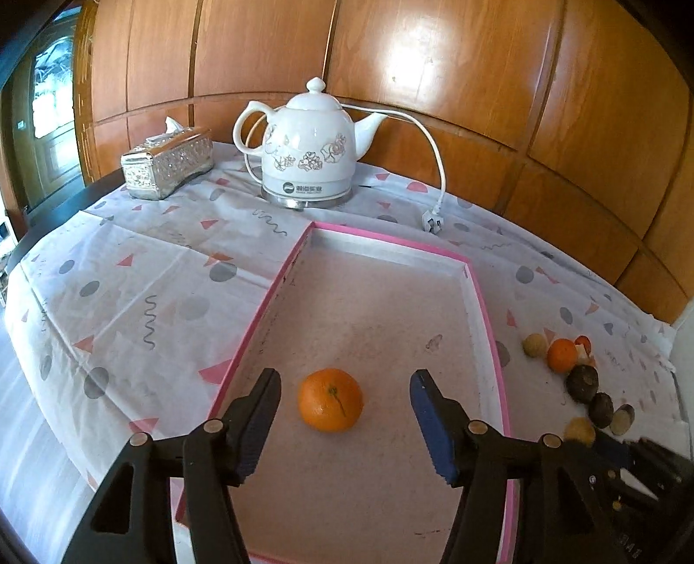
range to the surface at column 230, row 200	37.0 cm
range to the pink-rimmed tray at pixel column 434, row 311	25.6 cm
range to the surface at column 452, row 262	29.2 cm
